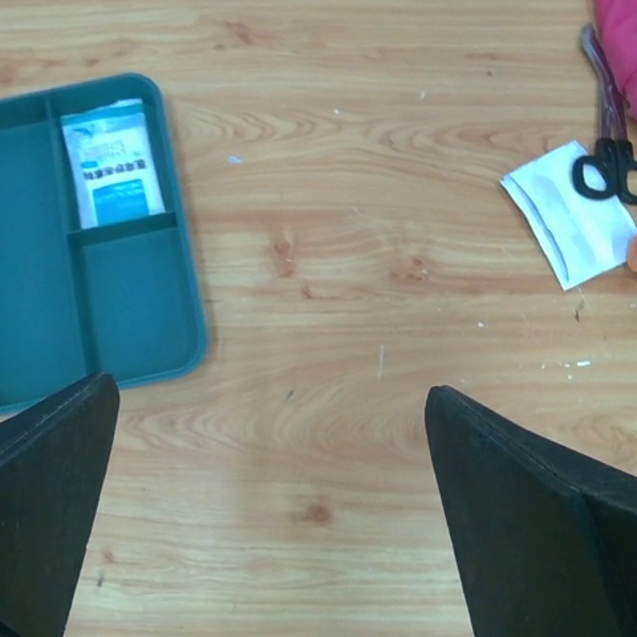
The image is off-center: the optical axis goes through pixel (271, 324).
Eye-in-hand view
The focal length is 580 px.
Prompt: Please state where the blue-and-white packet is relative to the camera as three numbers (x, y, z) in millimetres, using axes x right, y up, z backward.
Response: (-109, 111, -403)

